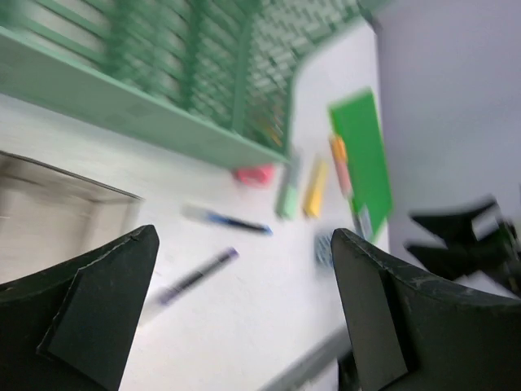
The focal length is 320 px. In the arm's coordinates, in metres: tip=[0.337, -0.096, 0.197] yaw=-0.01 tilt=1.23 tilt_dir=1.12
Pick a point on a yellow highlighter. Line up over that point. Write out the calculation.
Yellow highlighter: pixel (319, 177)
Spot straight below the gripper: (84, 237)
Offset right in the image: about 0.364 m
Offset up in the image: about 0.106 m
Image right, in the arm's axes = (cos(yaw), sin(yaw)) = (cos(-0.01), sin(-0.01)) = (1.000, -0.010)
Image up, in the arm's axes = (-sin(yaw), cos(yaw)) = (0.010, 1.000)
Move = offset right * image right + offset up * image up = 0.364 * (1.000, -0.010) + 0.106 * (0.010, 1.000) = (0.365, 0.102) m
Goal = tip + move = (0.337, -0.096) + (0.365, 0.102) = (0.702, 0.006) m
Length of the move = sqrt(0.365^2 + 0.102^2) = 0.379 m
Lined up already (within 0.02 m)? 0.379 >= 0.02, so no
